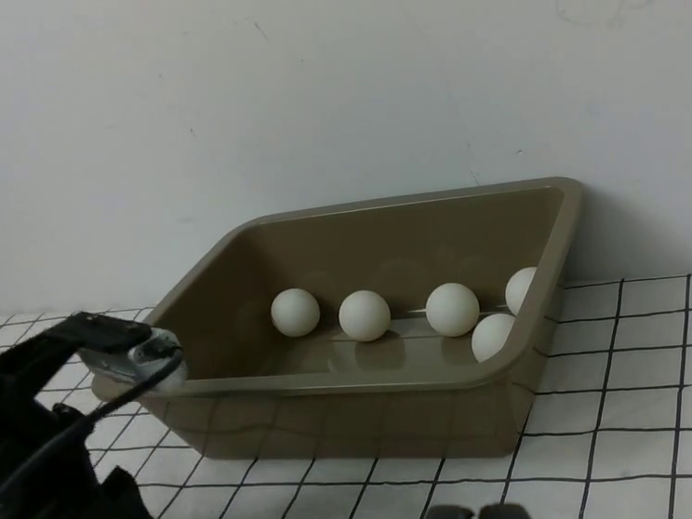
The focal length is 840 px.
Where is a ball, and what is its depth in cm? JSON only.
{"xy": [453, 305], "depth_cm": 61.2}
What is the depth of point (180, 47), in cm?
63.2
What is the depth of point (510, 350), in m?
0.448
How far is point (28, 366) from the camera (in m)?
0.435
